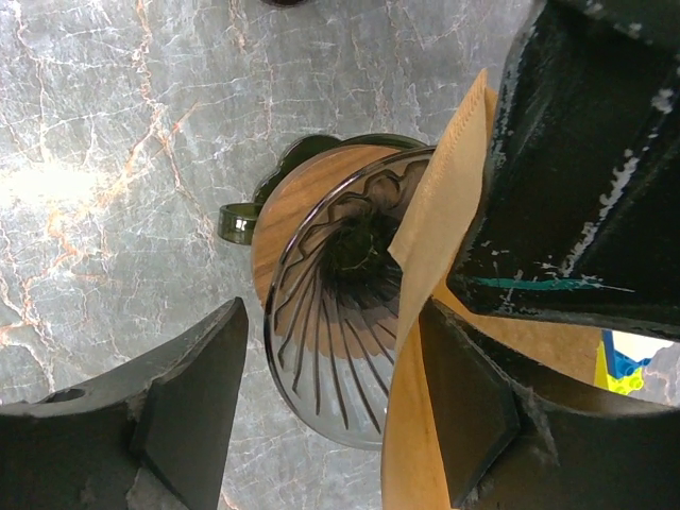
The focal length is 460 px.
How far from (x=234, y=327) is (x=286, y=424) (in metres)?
0.23

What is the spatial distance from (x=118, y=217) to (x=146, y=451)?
21.4cm

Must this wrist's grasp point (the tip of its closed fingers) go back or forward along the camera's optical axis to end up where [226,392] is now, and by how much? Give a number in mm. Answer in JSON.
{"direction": "back", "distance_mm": 29}

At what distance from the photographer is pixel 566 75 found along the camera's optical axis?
0.07 meters

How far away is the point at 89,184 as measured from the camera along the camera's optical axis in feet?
0.81

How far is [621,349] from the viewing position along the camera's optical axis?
32.6cm

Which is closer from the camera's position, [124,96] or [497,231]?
[497,231]

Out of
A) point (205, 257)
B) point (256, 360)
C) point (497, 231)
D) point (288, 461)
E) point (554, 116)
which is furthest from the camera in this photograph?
point (288, 461)

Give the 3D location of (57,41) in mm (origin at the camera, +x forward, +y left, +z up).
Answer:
(223, 138, 104)

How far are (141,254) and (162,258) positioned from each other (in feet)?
0.04

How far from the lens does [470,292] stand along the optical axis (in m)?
0.12

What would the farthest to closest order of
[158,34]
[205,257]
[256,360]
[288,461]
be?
[288,461], [256,360], [205,257], [158,34]

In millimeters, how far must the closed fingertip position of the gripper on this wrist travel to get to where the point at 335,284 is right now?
64

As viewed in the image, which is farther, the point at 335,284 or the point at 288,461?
the point at 288,461

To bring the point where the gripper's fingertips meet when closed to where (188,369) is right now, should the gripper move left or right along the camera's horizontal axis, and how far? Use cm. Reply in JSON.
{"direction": "left", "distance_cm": 2.7}

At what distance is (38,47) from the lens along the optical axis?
0.725 ft

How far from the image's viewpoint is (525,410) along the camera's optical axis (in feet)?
0.22

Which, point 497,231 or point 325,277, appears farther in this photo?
point 325,277

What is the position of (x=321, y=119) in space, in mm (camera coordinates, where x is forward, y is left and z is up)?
(274, 11, 81)

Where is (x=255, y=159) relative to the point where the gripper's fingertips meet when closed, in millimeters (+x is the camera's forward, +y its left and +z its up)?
(120, 47, 73)

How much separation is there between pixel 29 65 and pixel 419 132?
216 millimetres

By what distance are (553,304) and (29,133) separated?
25.3 centimetres

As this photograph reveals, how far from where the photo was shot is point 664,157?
2.71 inches

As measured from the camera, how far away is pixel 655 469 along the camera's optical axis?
45 millimetres

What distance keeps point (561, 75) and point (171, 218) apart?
0.23 m

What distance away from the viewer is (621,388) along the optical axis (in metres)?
0.36

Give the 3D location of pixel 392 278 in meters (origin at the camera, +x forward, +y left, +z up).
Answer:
(0.219, -0.025, -0.011)
